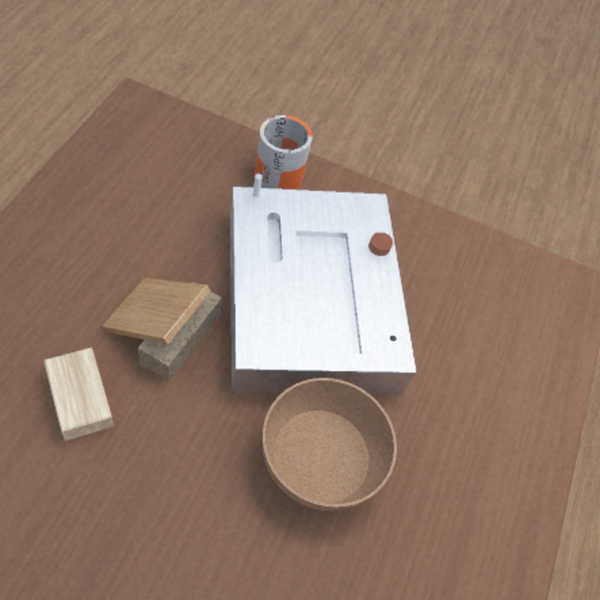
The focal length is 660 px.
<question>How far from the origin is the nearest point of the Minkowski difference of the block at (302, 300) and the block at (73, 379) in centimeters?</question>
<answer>10 cm</answer>
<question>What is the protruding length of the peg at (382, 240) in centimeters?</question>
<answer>1 cm</answer>
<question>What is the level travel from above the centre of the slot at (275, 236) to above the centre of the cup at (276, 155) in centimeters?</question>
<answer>12 cm</answer>
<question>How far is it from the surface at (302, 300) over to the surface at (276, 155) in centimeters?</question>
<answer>16 cm</answer>
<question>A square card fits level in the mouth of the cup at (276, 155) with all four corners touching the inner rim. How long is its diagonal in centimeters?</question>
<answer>4 cm</answer>
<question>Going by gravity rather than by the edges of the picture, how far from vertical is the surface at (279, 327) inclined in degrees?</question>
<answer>90°</answer>
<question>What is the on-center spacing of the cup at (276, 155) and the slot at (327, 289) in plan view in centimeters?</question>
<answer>17 cm</answer>
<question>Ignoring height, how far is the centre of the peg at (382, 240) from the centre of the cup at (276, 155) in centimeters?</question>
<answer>15 cm</answer>
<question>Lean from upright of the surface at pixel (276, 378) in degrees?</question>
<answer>0°</answer>
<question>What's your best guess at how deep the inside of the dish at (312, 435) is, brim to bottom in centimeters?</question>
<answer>4 cm</answer>
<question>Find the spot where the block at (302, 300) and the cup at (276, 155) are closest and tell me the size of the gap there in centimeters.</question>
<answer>3 cm</answer>
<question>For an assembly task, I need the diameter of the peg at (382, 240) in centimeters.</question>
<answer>2 cm</answer>
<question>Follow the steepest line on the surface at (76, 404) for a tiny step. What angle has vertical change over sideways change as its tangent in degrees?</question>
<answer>0°</answer>
